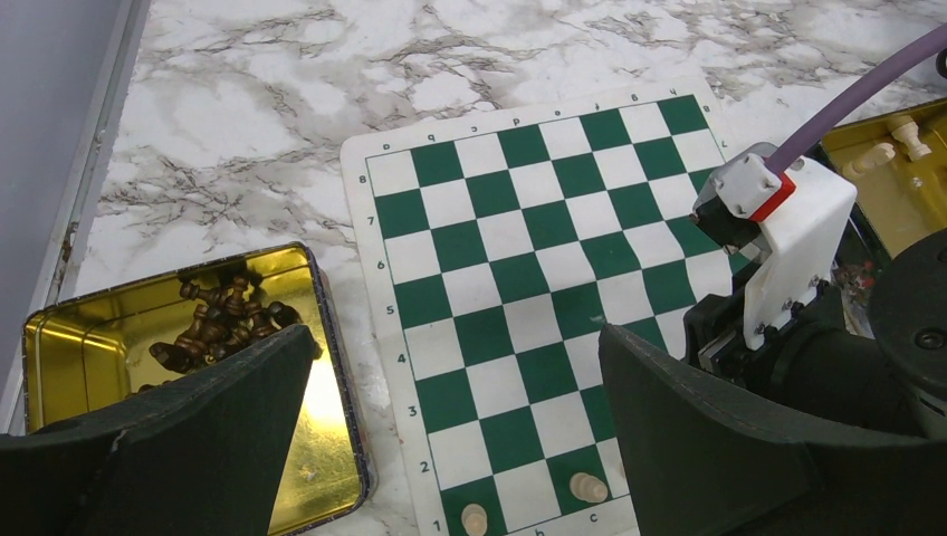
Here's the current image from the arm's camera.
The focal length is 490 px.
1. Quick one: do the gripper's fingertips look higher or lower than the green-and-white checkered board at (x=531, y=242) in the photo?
Lower
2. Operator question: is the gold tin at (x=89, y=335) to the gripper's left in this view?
Yes
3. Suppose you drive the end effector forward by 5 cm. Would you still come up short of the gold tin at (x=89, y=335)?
Yes
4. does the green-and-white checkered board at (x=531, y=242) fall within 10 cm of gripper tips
No
